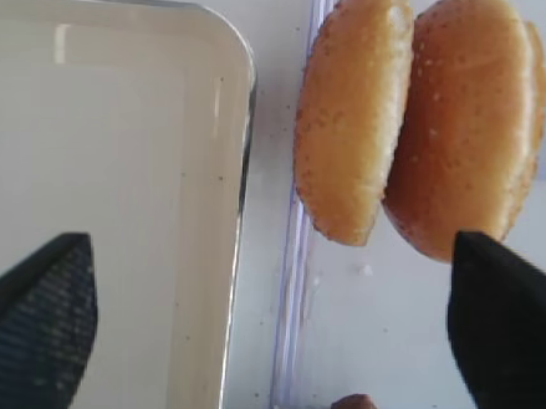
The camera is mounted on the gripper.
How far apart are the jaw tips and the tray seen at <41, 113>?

7.0 in

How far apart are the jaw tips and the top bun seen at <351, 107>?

2.5 in

